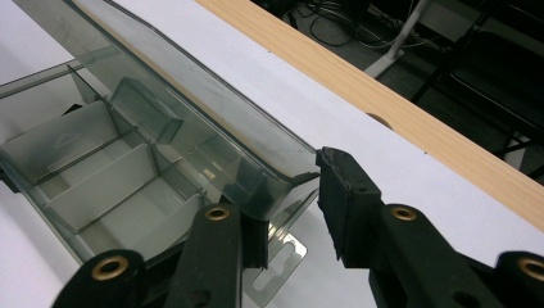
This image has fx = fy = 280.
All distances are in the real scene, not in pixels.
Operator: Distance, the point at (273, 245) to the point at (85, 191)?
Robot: 112mm
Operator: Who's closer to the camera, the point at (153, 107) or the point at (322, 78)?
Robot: The point at (153, 107)
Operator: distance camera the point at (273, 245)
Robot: 159mm
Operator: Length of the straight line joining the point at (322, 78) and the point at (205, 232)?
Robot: 319mm
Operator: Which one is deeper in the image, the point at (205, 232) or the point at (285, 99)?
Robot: The point at (285, 99)
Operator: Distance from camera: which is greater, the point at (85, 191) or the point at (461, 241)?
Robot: The point at (461, 241)
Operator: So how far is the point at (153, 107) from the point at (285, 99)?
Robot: 208mm
